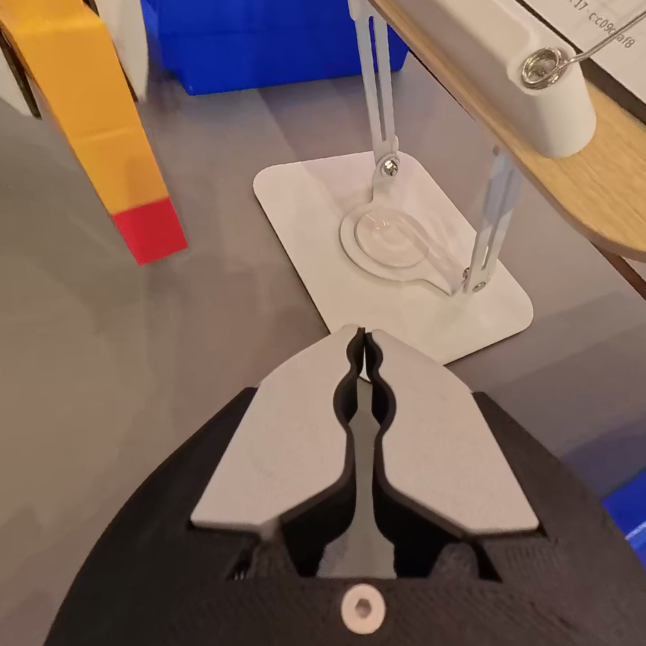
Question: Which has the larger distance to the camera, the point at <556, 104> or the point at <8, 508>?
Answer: The point at <8, 508>.

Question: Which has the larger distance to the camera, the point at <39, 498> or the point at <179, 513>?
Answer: The point at <39, 498>.

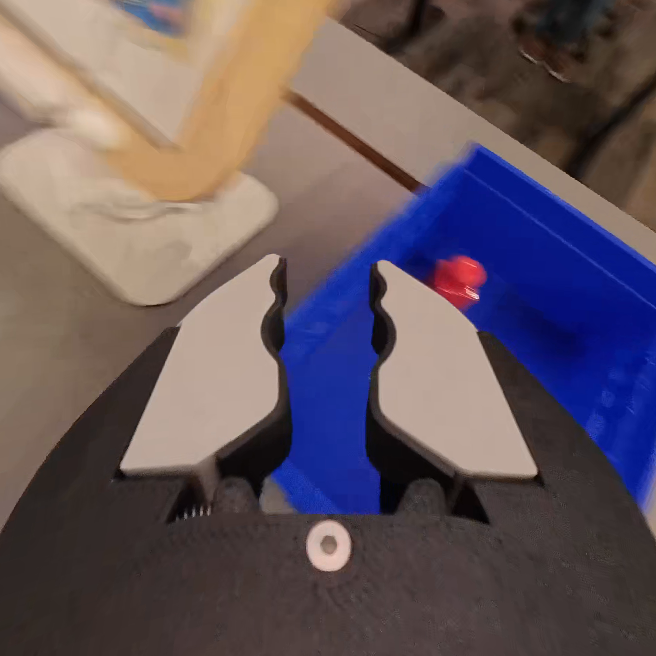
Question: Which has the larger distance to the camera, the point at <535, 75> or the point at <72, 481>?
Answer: The point at <535, 75>.

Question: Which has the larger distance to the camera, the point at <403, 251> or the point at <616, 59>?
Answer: The point at <616, 59>.

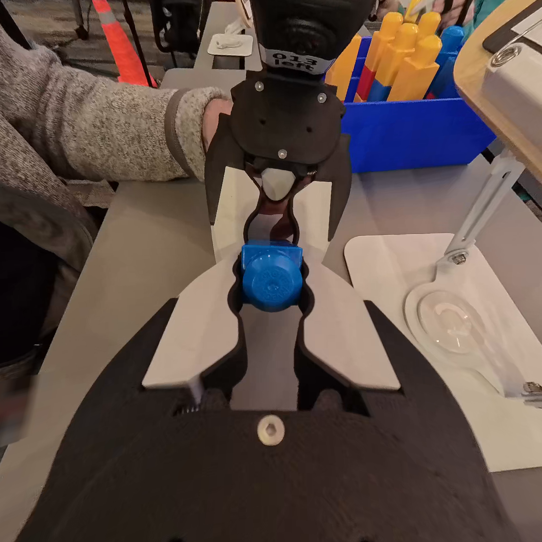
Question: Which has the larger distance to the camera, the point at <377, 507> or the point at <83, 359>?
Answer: The point at <83, 359>.

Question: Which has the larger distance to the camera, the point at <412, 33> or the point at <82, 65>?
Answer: The point at <82, 65>.

